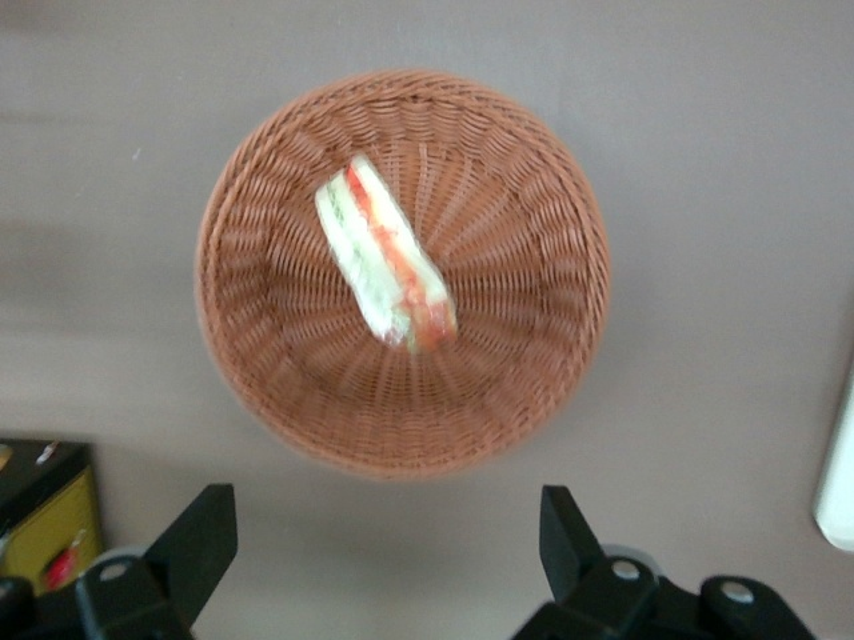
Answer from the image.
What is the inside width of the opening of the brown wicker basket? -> 27.6 cm
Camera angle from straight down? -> 15 deg
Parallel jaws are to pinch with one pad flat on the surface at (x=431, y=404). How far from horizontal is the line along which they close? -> 86 deg
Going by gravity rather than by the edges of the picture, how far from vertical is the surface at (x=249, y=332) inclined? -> 27 deg
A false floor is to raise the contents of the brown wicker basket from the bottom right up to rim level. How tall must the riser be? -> 4.6 cm
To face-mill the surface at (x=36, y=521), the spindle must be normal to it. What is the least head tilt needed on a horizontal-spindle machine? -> 1 deg
